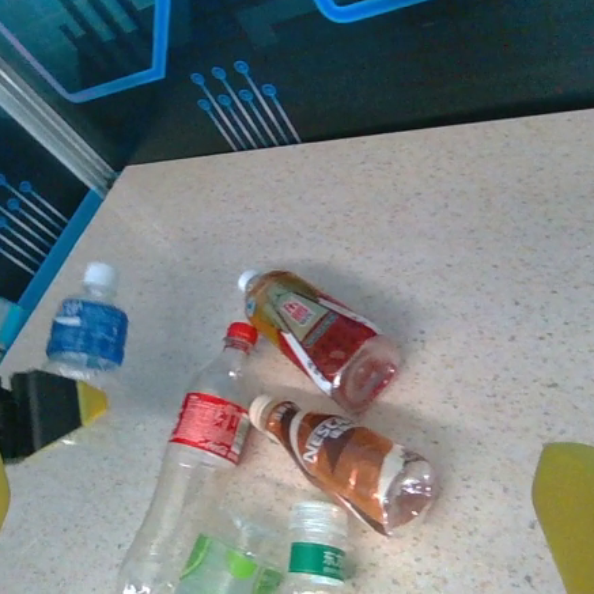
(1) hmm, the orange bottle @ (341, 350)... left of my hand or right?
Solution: Should be right.
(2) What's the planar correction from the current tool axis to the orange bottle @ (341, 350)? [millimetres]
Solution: Move 59 millimetres right and 160 millimetres down.
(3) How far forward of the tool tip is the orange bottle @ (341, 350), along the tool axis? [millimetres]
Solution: I'd say 270 millimetres.
